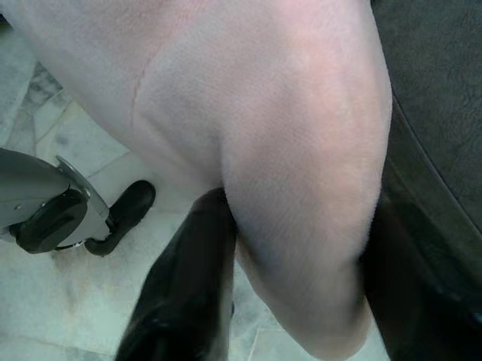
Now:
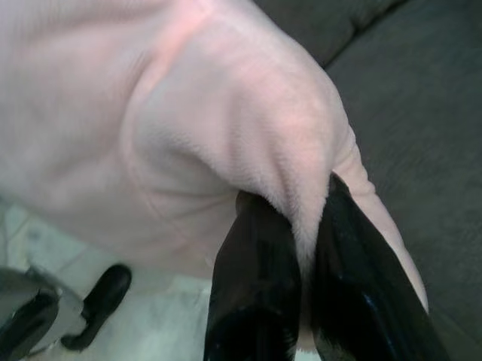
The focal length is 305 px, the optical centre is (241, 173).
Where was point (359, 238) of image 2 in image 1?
on the gripper
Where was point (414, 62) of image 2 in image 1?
out of view
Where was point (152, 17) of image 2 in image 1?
out of view
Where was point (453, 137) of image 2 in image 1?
out of view
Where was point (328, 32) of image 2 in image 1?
out of view
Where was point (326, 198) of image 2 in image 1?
moved
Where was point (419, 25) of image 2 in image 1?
out of view
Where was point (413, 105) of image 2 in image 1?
out of view
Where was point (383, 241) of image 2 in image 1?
on the gripper
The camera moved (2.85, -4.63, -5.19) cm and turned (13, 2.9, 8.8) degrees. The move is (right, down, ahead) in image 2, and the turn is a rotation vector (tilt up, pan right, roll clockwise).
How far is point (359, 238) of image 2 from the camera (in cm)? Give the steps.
Same point in image 1: it moves with the camera, so can't triangulate
Depth by eye: about 5.9 cm
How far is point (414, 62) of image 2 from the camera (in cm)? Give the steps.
Same point in image 1: out of view, so can't triangulate
Depth by eye: about 31.0 cm
